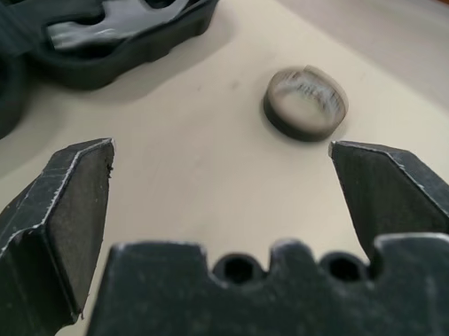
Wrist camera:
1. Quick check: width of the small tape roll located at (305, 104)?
51 millimetres.
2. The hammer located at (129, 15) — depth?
223 millimetres.
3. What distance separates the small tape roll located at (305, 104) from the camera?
222 millimetres.
